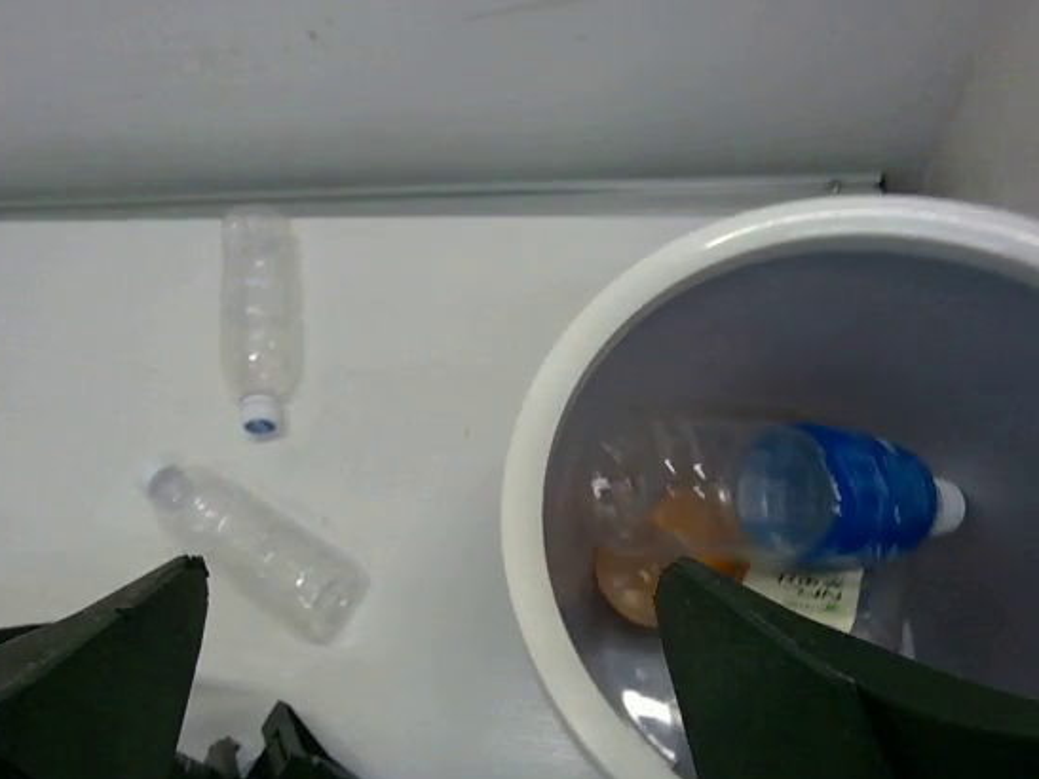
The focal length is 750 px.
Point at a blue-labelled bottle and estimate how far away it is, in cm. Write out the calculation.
Position in the image: (758, 493)
Endpoints: (772, 565), (778, 425)
Apparent size = √((778 - 772)² + (565 - 425)²) = 140 px
Actual size ≈ 6.7 cm
Depth = focal length × actual size / apparent size = 750 × 6.7 / 140 = 35.9 cm
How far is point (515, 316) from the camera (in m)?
0.62
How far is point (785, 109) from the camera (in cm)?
58.7
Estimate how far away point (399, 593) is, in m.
0.55
